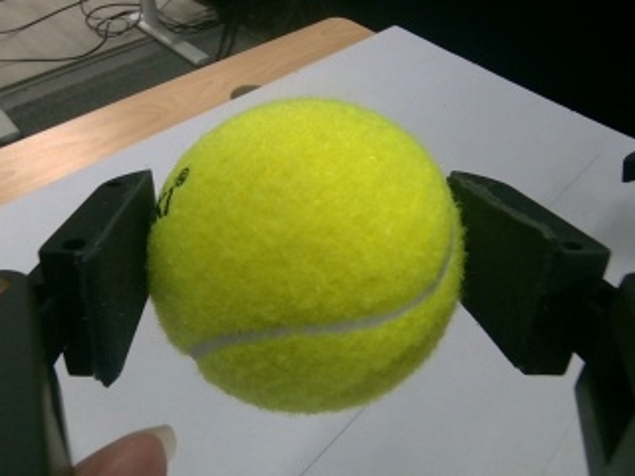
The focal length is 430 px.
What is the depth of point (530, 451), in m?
0.250
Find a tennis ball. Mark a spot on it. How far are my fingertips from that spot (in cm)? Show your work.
Where the fingertips would meet: at (290, 219), depth ≈ 10.8 cm
Tennis ball: at (304, 235), depth ≈ 7.8 cm
Ahead = object depth - fingertip depth = 7.8 - 10.8 = -3.0 cm
Right of the fingertips ≈ 0.1 cm
Down from the fingertips ≈ 0.4 cm
Distance = sqrt(ahead^2 + right^2 + down^2) = sqrt((-3.0)^2 + 0.1^2 + 0.4^2) = 3.0 cm
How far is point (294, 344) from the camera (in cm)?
8.1
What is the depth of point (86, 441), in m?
0.235
